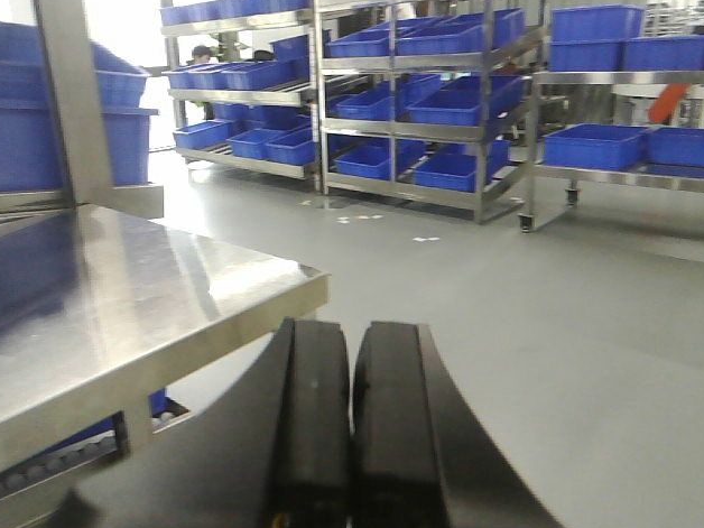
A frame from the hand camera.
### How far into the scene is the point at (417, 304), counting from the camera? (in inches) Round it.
89 in.

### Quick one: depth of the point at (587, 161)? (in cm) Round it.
It's about 287 cm away.

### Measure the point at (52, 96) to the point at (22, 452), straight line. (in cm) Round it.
It comes to 65 cm.

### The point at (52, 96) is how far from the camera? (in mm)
I'd say 857 mm.

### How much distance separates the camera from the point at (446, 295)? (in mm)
2313 mm.

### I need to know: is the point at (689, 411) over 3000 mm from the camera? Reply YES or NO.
NO

